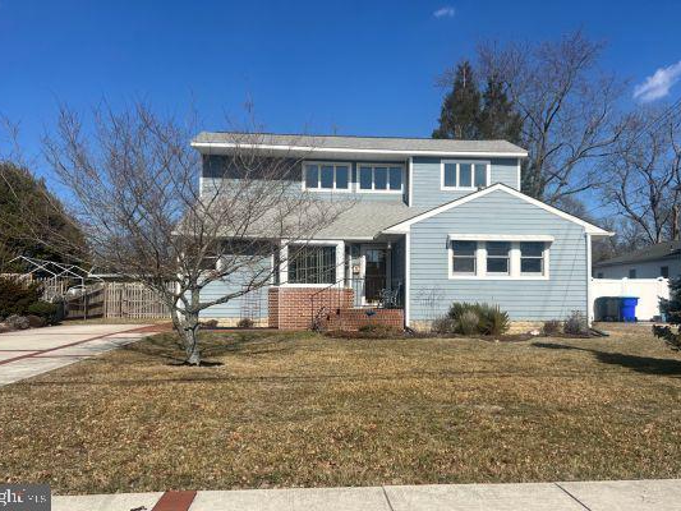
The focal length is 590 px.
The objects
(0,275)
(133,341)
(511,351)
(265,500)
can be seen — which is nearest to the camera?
(265,500)

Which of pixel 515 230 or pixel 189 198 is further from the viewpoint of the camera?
pixel 515 230

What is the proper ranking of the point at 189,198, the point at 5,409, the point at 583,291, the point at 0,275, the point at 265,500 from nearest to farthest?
the point at 265,500
the point at 5,409
the point at 189,198
the point at 583,291
the point at 0,275

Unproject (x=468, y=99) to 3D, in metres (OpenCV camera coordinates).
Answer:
(8.33, -10.20, 38.60)

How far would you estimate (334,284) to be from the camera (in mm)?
17866

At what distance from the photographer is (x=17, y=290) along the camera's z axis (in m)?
21.1

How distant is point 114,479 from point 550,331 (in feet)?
50.4

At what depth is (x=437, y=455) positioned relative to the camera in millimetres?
5387

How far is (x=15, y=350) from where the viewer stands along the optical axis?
13606 mm

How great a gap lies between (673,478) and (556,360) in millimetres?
6926

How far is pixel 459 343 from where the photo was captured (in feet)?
48.8

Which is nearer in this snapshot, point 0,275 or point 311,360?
point 311,360

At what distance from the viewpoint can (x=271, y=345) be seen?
1413cm

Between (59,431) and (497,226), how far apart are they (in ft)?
47.1

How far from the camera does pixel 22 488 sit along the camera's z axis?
4.53m

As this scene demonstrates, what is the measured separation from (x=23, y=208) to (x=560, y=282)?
14.7 m

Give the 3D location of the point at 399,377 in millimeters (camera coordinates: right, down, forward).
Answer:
(941, 1950, 9492)

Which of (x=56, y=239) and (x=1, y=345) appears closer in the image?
(x=56, y=239)

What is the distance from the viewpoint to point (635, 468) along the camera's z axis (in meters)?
5.07

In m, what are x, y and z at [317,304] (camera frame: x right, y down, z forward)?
(-0.71, 1.52, 18.34)

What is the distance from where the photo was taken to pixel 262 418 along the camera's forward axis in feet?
22.2

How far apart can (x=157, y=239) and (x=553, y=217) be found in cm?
1271

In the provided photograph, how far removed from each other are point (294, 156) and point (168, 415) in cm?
1161
